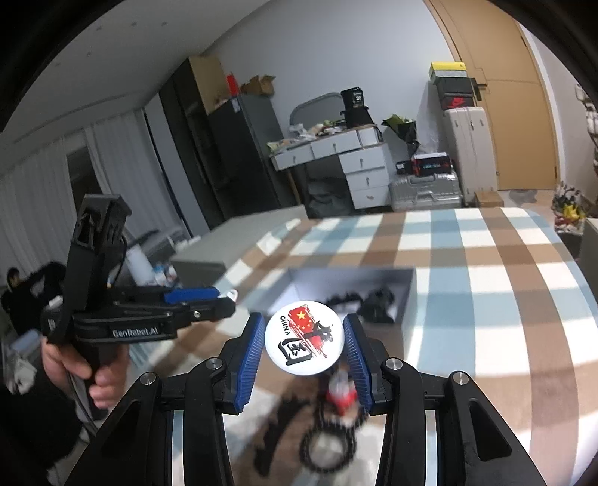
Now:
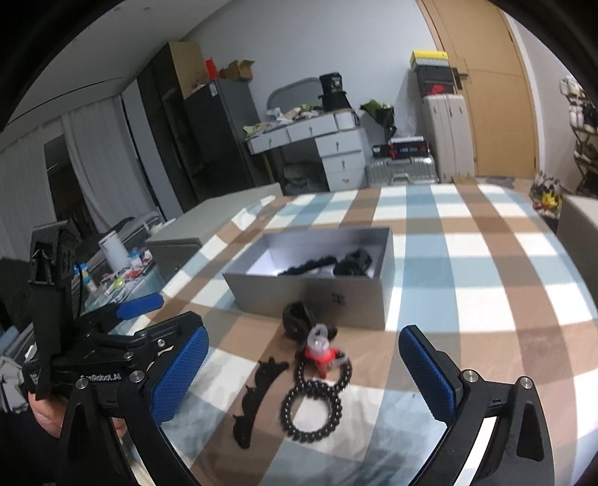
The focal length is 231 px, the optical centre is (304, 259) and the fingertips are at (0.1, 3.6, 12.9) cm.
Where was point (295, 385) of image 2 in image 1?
[314, 424]
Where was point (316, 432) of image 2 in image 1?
[331, 468]
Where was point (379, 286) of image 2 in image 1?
[400, 328]
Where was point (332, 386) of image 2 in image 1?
[350, 428]
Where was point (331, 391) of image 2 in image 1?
[348, 433]
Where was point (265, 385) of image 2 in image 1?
[286, 421]
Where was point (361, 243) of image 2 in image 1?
[385, 281]
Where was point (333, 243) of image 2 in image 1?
[357, 281]
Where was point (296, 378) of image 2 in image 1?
[316, 418]
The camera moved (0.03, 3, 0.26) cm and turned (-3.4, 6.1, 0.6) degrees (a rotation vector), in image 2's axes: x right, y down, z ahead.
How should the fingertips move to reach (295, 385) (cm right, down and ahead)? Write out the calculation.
In image 1: (314, 424)
Lens distortion: too large to triangulate
Depth ~ 17.7 cm
Right of the camera ~ -0.8 cm
Down from the camera ~ 10.8 cm
Offset = (right, down, depth) - fingertips = (-0.8, 10.8, 17.7) - (0.1, 3.6, 12.9) = (-0.9, 7.2, 4.8) cm
Between the fingers? no
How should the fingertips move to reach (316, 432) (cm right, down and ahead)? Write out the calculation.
In image 1: (331, 468)
Lens distortion: too large to triangulate
Depth ~ 13.6 cm
Right of the camera ~ 0.8 cm
Down from the camera ~ 12.8 cm
Offset = (right, down, depth) - fingertips = (0.8, 12.8, 13.6) - (0.1, 3.6, 12.9) = (0.7, 9.2, 0.7) cm
Between the fingers? no
